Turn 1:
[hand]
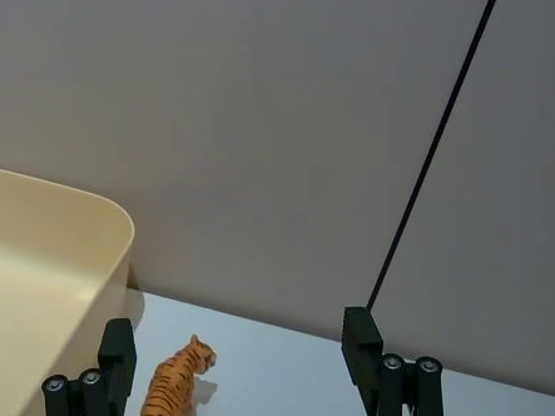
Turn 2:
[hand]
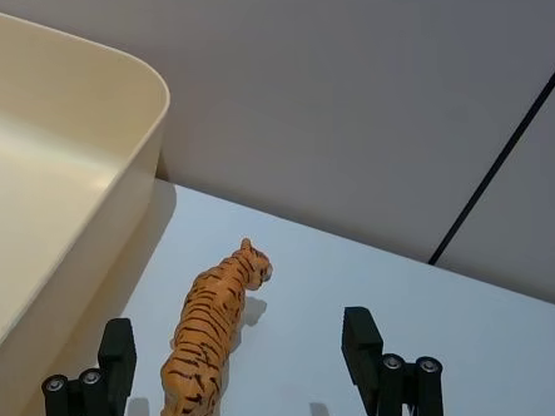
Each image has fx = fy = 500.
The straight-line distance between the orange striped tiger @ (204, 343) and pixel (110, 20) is 18.3 cm.
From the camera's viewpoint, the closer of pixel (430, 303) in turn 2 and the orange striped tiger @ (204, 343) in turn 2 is the orange striped tiger @ (204, 343) in turn 2.
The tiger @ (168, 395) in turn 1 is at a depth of 26.2 cm.
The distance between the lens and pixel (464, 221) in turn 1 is 32.6 cm.
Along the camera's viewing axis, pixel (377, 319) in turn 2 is 28.0 cm out.
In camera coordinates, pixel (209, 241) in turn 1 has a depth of 36.6 cm.
